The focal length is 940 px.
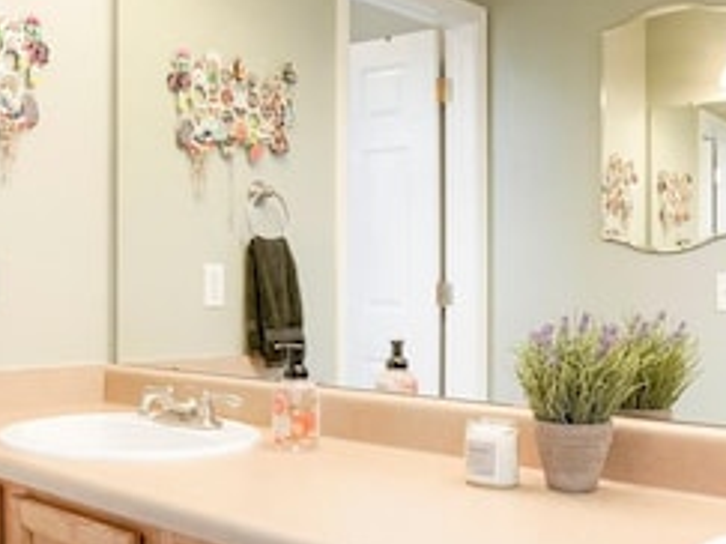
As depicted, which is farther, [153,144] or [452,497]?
[153,144]

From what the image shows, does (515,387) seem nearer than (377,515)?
No

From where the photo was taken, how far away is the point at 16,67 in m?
1.99

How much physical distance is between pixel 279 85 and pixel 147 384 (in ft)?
2.38

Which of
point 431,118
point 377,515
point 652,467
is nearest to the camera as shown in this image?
point 377,515

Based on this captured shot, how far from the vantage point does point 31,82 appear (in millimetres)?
2018

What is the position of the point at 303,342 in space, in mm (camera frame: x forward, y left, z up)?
(1948, 131, -144)

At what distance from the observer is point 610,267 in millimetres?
1560

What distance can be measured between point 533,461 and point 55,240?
116 centimetres

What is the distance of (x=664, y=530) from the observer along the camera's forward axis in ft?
3.95

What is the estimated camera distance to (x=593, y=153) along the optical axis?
1611mm

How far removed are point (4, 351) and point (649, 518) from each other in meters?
1.35

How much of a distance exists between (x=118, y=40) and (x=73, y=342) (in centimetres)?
73

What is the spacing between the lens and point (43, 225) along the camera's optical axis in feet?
6.75

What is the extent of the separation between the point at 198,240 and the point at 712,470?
1.15 m

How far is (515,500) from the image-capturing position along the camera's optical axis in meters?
1.34

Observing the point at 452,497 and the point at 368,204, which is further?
the point at 368,204

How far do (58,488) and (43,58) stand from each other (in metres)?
1.09

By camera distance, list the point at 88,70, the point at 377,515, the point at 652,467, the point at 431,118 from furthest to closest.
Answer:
1. the point at 88,70
2. the point at 431,118
3. the point at 652,467
4. the point at 377,515

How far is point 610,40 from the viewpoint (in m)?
1.59

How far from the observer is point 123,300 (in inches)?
86.4

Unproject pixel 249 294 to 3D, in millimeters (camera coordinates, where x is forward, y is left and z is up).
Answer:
(2066, 256, -49)

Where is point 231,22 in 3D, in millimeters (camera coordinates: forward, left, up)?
(2110, 302, 561)
